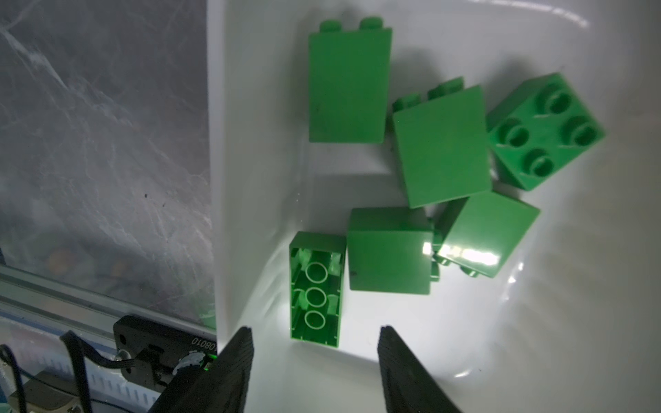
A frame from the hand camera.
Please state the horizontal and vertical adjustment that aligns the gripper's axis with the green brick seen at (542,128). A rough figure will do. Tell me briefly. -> Move the gripper 0.09 meters right and 0.07 meters up.
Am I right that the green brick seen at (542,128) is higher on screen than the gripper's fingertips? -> Yes.
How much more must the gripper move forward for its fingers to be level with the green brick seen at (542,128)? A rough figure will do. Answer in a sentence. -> The forward distance from the fingertips along the gripper's pointing direction to the green brick seen at (542,128) is 0.03 meters.
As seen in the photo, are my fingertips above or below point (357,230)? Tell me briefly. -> In the photo, the fingertips are below point (357,230).
